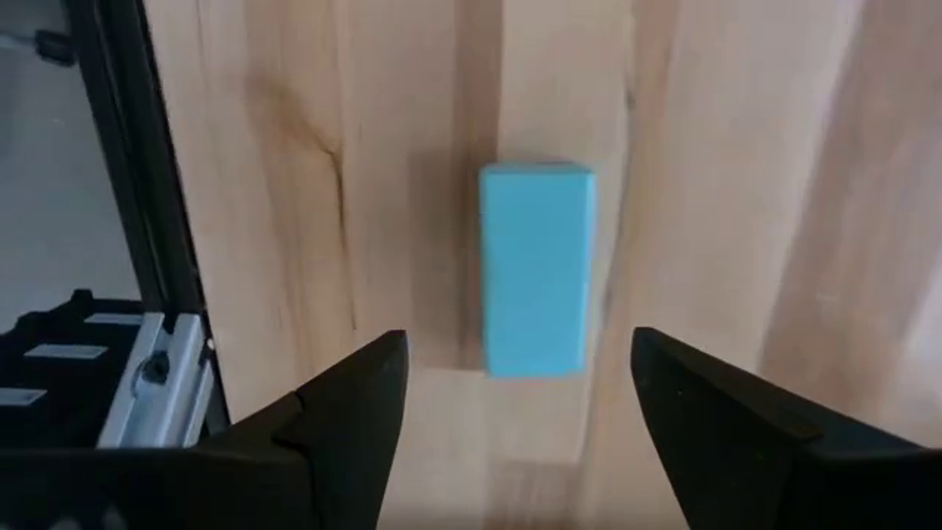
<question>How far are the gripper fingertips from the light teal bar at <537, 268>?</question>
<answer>31 mm.</answer>
